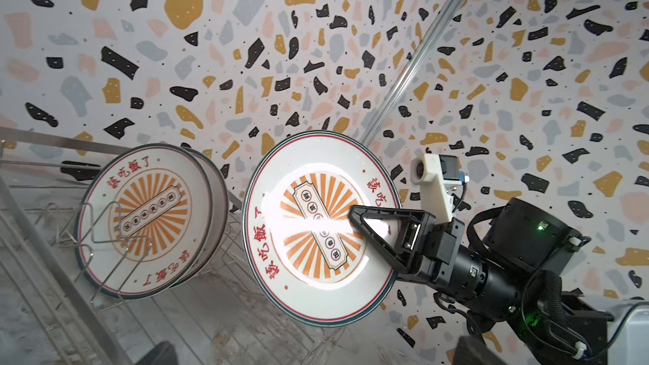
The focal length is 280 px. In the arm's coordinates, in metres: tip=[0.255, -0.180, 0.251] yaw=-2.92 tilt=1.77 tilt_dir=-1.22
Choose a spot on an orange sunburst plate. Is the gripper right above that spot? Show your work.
Orange sunburst plate: at (309, 236)
Spot straight below the gripper: below the picture
Gap right in the picture ≈ 0.015 m
Gap up in the picture ≈ 0.195 m
Picture right, in the arm's axes = (cos(yaw), sin(yaw)) = (cos(-2.92), sin(-2.92)) = (-0.976, -0.220)
Picture up, in the arm's axes = (-sin(yaw), cos(yaw)) = (0.220, -0.976)
Move = gap right × picture right + gap up × picture up = 0.015 × (-0.976, -0.220) + 0.195 × (0.220, -0.976) = (0.028, -0.194) m
Goal = tip + move = (0.255, -0.180) + (0.028, -0.194) = (0.283, -0.374) m
Distance to move = √(0.028² + (-0.194)²) = 0.196 m
Lined up (within 0.02 m)? 0.196 ≥ 0.02, so no
